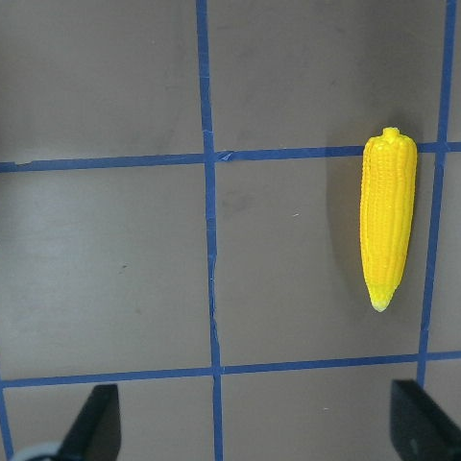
| gripper advance to level with the corn at [391, 153] | 10.3 in |
| left or right from the fingertips to the corn at [391, 153] | right |
| required vertical end effector shift to the corn at [391, 153], wrist frame | up 4.1 in |
